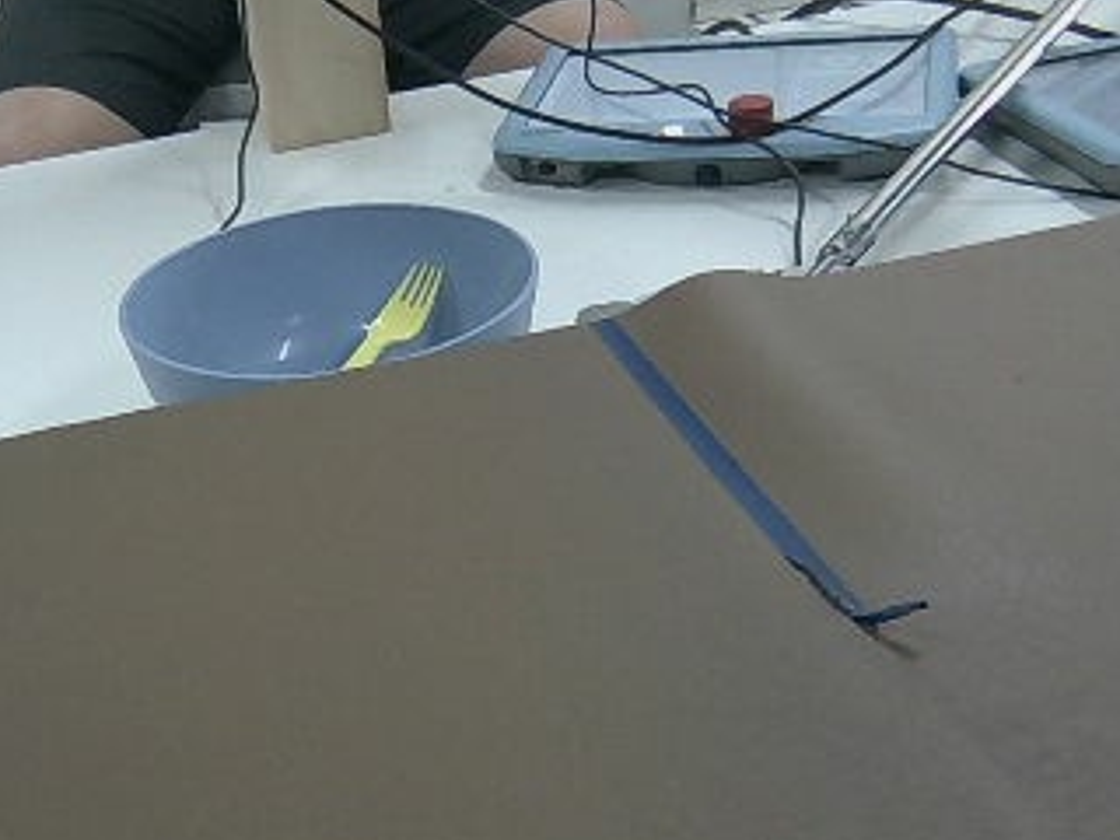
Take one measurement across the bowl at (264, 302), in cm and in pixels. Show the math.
Actual span: about 19.6 cm
Opposite edges: (125, 331), (530, 250)
Span in pixels = sqrt((530 - 125)^2 + (331 - 250)^2) = 413 px
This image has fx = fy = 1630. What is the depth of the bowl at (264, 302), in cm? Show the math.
Distance = focal length * actual span / span in pixels = 1630 * 19.6 / 413 = 77.4 cm
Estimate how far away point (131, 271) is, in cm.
105.2
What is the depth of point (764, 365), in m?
0.620
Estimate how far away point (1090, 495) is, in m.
0.523
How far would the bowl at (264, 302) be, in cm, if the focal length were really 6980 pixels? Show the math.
Distance = focal length * actual span / span in pixels = 6980 * 19.6 / 413 = 331.3 cm
